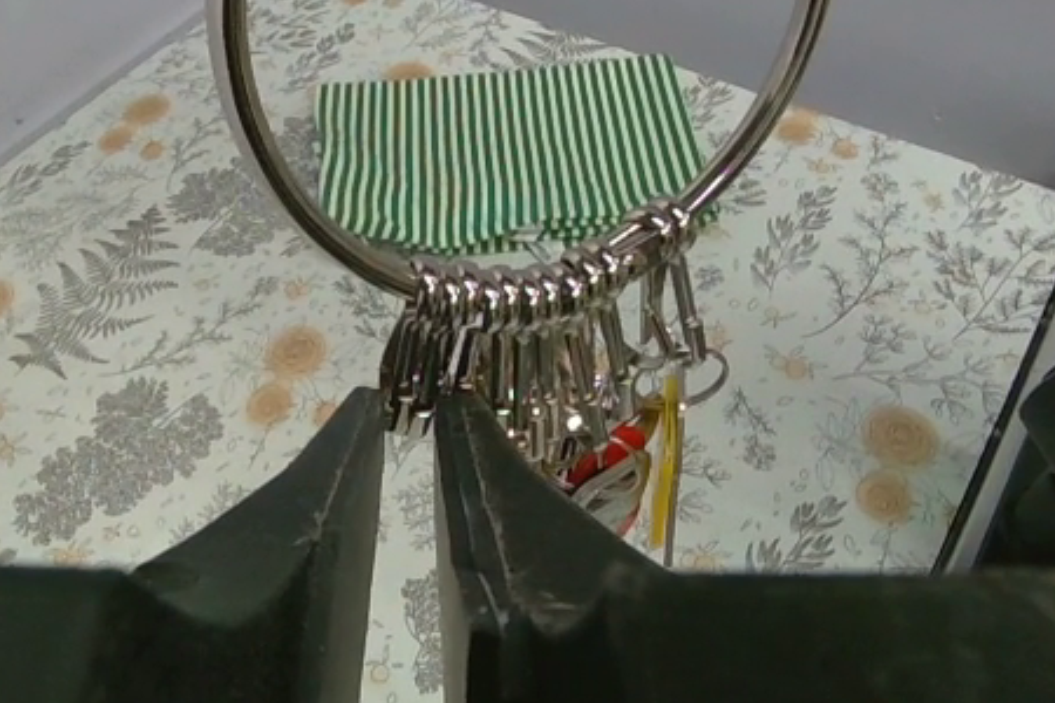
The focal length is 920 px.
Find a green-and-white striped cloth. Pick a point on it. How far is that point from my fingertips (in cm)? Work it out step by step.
Where the fingertips would meet: pixel (401, 412), depth: about 14.9 cm
Green-and-white striped cloth: pixel (453, 162), depth: about 66.0 cm
Forward = object depth - fingertip depth = 66.0 - 14.9 = 51.1 cm
Right of the fingertips: about 2.4 cm
Down from the fingertips: about -11.6 cm
Distance = sqrt(forward^2 + right^2 + down^2) = sqrt(51.1^2 + 2.4^2 + (-11.6)^2) = 52.5 cm
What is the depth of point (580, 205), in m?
0.613
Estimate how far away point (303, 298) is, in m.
0.611
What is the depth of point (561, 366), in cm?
14.4
